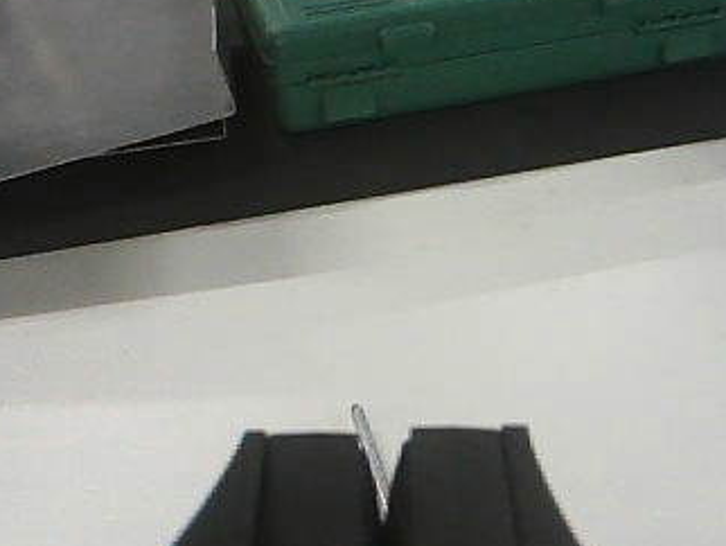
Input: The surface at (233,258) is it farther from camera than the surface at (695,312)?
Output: yes
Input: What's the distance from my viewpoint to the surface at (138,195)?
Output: ~73.2 centimeters
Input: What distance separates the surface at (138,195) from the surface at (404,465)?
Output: ~64.0 centimeters
